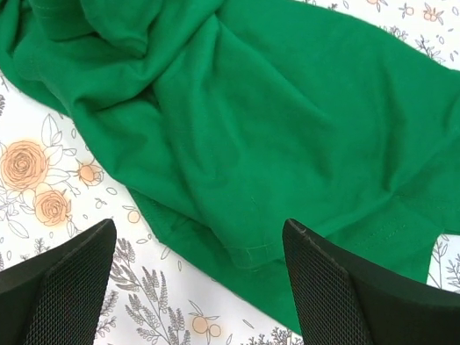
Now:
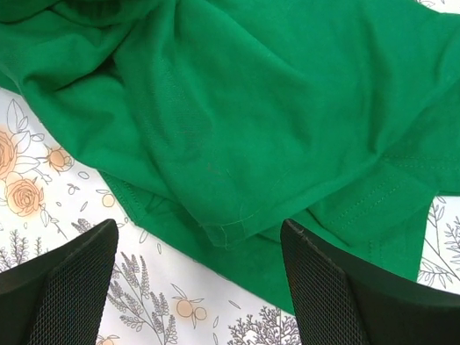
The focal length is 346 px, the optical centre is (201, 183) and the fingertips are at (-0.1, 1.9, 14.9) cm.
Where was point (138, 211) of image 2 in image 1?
[163, 229]
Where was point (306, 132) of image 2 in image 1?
[327, 167]
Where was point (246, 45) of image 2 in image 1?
[277, 85]
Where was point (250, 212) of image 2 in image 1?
[273, 238]
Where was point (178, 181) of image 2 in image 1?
[207, 204]
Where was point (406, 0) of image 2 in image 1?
[420, 55]
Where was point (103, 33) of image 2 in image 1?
[145, 63]
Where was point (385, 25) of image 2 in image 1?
[401, 75]
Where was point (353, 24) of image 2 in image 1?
[373, 73]
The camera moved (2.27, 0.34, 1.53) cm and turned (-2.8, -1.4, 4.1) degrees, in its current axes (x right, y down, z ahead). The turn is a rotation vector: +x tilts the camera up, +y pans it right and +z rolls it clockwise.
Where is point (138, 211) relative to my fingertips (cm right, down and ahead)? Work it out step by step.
Same point in image 1: (163, 229)
Lens distortion: small
Corrected for the turn = (163, 229) rotated by (2.8, 1.4, -4.1) degrees = (174, 214)
Parallax in x = 174 − 138 = 36 px
Pixels from centre = 174 − 201 = -27 px
Depth = (focal length × move right − pixels from centre × move ahead) ÷ parallax = (346 × 2.27 − (-27) × 1.53) ÷ 36 = (785.42 − (-41.31)) ÷ 36 = 826.73 ÷ 36 = 23.0 cm
Right of the camera = (x − centre x) × depth ÷ focal length = (138 − 201) × 23.0 ÷ 346 = -4.2 cm
Down from the camera = (y − centre y) × depth ÷ focal length = (211 − 183) × 23.0 ÷ 346 = 1.9 cm
Offset = (right, down, depth) − fingertips = (-4.2, 1.9, 23.0) − (-0.1, 1.9, 14.9) = (-4.1, 0.0, 8.1) cm
Between the fingers? no
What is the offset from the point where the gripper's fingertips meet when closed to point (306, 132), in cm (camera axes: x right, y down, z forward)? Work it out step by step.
Same point in image 1: (327, 167)
Lens distortion: small
Corrected for the turn = (327, 167) rotated by (2.8, 1.4, -4.1) degrees = (335, 140)
Parallax in x = 335 − 306 = 29 px
Pixels from centre = 335 − 201 = 134 px
Depth = (focal length × move right − pixels from centre × move ahead) ÷ parallax = (346 × 2.27 − 134 × 1.53) ÷ 29 = (785.42 − 205.02) ÷ 29 = 580.4 ÷ 29 = 20.0 cm
Right of the camera = (x − centre x) × depth ÷ focal length = (306 − 201) × 20.0 ÷ 346 = 6.1 cm
Down from the camera = (y − centre y) × depth ÷ focal length = (132 − 183) × 20.0 ÷ 346 = -2.9 cm
Offset = (right, down, depth) − fingertips = (6.1, -2.9, 20.0) − (-0.1, 1.9, 14.9) = (6.2, -4.8, 5.1) cm
Between the fingers? no
